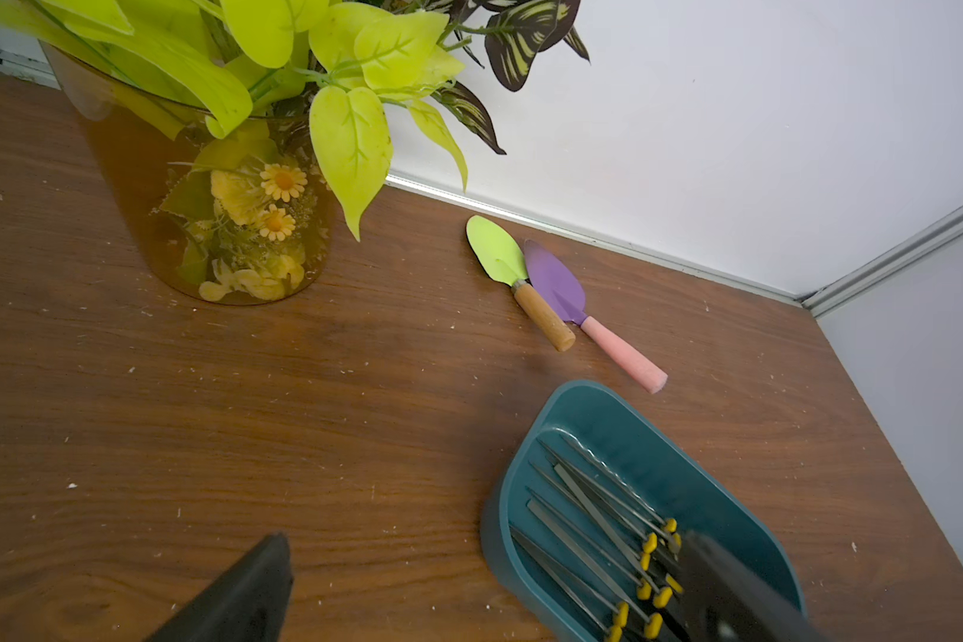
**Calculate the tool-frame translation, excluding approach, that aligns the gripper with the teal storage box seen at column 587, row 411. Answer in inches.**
right by 3.7 inches, down by 5.4 inches

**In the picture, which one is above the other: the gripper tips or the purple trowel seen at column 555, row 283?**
the purple trowel seen at column 555, row 283

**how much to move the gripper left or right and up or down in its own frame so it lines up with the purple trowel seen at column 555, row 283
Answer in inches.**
right by 3.6 inches, down by 3.6 inches

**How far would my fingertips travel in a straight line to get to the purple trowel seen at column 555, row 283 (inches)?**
15.7 inches

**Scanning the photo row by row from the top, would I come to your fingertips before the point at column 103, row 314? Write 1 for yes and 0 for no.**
0

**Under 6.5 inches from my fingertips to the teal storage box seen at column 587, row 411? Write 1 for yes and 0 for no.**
0

